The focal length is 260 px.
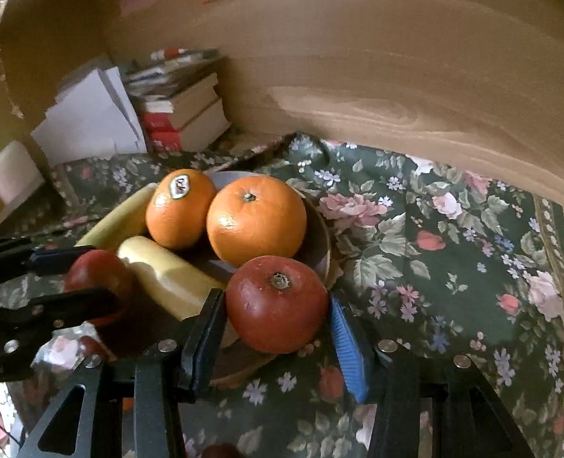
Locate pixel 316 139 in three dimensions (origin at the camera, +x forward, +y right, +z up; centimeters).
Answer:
(30.1, 4.2, 10.9)

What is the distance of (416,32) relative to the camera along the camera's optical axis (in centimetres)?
17.7

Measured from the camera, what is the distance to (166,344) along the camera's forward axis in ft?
0.24

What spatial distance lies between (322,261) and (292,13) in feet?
0.87

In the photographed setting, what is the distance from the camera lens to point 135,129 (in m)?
0.29

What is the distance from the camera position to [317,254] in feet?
0.58

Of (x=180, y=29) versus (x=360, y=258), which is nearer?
(x=360, y=258)

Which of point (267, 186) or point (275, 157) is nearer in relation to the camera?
point (267, 186)

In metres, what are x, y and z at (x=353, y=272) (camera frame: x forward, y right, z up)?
(0.179, 0.051, -0.031)

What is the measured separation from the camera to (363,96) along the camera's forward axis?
0.852ft

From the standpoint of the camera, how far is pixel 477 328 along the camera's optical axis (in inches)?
5.32

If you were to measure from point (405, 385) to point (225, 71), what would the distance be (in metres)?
0.38

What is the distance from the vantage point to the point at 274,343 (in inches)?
3.94

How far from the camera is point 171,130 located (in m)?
0.29

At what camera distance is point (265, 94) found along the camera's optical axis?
0.31 metres

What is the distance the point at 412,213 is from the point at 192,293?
19.3 centimetres

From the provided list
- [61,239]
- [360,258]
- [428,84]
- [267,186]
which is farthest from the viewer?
[61,239]

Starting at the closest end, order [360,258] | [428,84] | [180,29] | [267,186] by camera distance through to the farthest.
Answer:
[267,186] → [360,258] → [428,84] → [180,29]

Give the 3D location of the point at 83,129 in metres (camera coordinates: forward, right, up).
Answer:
(0.281, -0.293, 0.150)

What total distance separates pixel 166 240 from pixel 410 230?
0.19m

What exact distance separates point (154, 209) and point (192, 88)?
19.7 centimetres

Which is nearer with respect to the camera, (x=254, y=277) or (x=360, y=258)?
(x=254, y=277)

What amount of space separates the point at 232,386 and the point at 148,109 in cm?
32.6
